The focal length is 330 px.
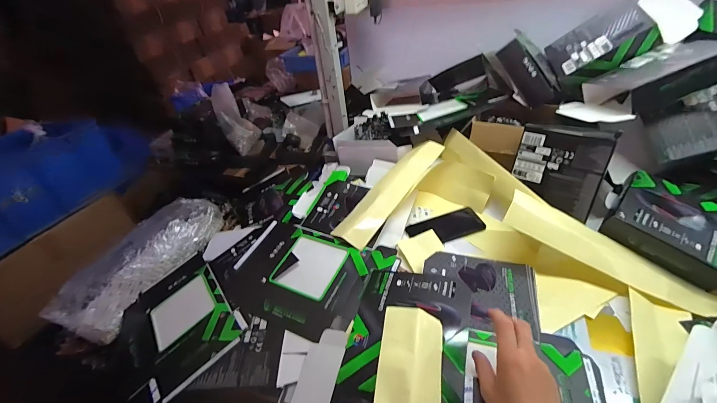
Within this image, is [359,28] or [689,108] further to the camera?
[359,28]

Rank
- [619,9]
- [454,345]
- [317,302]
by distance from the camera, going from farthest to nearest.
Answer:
[619,9] > [317,302] > [454,345]

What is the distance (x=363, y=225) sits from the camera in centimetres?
69.1

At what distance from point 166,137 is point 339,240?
0.777m

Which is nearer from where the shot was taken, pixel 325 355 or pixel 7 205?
pixel 325 355

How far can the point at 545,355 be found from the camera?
463 millimetres

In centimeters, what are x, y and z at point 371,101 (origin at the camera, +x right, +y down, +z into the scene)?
(4.1, -32.2, 105.1)

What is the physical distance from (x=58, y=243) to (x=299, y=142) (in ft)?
2.315

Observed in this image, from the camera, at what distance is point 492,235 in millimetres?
686

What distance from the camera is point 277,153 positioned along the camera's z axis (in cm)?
107.9

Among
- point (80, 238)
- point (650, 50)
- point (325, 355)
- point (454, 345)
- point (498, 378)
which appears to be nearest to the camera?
point (498, 378)

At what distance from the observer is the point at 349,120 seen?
3.418 feet

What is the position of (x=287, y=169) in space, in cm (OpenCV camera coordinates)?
(-21.3, -9.6, 98.6)

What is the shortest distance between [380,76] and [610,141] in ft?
2.459

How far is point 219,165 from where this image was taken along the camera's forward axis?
1.070 meters

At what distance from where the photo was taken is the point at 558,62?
0.782m

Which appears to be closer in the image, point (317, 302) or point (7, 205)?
point (317, 302)

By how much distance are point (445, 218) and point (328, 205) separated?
269mm

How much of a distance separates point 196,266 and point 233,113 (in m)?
0.511

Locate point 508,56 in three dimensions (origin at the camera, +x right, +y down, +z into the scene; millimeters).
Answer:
(343, -330, 746)

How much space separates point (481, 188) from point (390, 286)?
331 mm

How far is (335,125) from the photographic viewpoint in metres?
1.022

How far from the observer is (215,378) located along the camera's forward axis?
53.8cm
